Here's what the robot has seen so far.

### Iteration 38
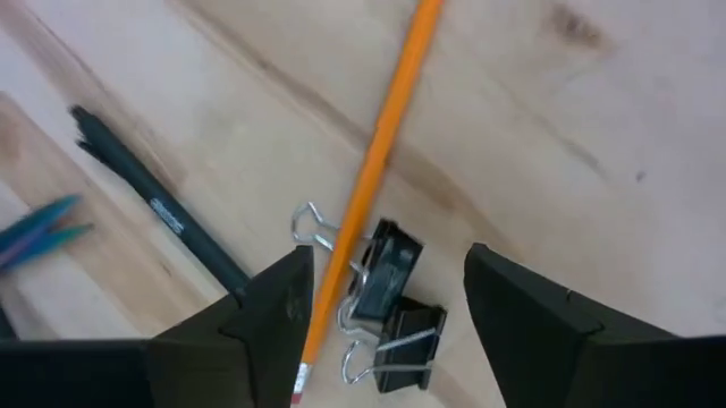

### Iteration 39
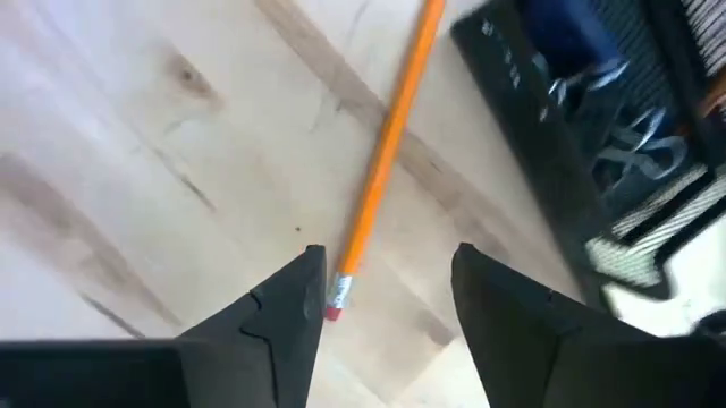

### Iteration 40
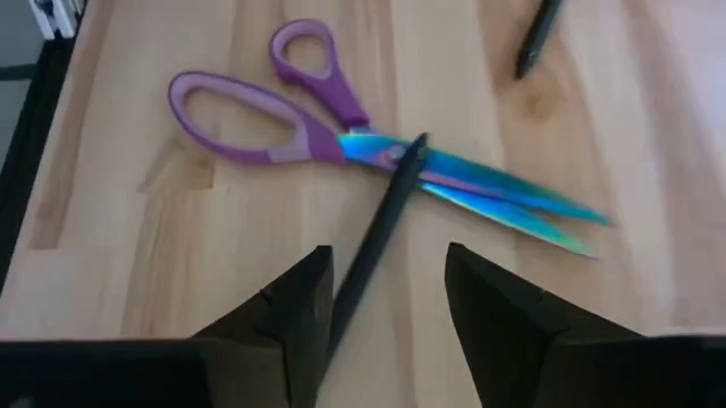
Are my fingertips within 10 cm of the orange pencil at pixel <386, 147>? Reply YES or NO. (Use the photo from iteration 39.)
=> YES.
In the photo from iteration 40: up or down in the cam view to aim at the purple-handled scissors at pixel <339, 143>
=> Up.
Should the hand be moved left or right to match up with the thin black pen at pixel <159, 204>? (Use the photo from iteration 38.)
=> Left.
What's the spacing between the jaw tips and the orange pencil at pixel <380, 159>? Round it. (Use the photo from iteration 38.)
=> 4 cm.
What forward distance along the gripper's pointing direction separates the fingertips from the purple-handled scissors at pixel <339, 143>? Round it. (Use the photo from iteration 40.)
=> 7 cm.
